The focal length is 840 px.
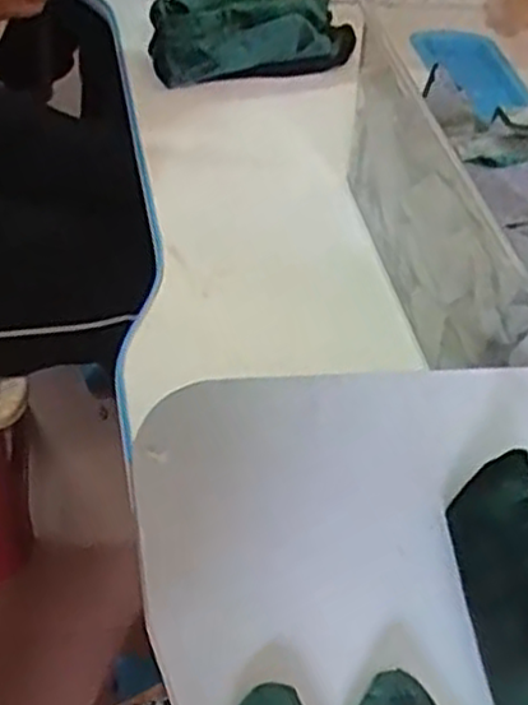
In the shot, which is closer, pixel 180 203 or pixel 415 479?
pixel 415 479

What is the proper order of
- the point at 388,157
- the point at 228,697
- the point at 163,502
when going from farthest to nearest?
the point at 388,157
the point at 163,502
the point at 228,697

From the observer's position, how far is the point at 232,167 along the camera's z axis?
66.4 cm

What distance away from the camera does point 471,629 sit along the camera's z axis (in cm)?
38.4

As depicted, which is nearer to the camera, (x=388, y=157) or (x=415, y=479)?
(x=415, y=479)

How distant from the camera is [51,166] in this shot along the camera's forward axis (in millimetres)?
747

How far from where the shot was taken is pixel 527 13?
83.8 cm

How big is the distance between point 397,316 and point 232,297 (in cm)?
13.1

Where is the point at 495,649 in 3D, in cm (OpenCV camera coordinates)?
(9.8, 12.7, 37.7)

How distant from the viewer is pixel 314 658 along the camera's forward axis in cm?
36.6

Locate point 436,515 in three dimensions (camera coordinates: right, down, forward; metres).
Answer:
(0.081, 0.077, 0.414)

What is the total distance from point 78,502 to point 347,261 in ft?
2.255

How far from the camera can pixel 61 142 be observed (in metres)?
0.845

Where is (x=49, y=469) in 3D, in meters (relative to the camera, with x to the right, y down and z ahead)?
(-0.302, 0.164, 1.164)

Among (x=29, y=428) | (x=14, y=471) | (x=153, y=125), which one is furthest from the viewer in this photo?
(x=29, y=428)

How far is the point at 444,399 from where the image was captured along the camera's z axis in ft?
1.487

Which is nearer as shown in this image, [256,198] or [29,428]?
[256,198]

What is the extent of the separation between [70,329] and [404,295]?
0.292 metres

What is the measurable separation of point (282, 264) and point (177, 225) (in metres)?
0.084

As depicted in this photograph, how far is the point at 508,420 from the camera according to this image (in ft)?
1.483

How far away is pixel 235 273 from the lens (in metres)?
0.614

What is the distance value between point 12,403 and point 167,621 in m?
0.434

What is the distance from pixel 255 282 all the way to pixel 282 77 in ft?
0.771
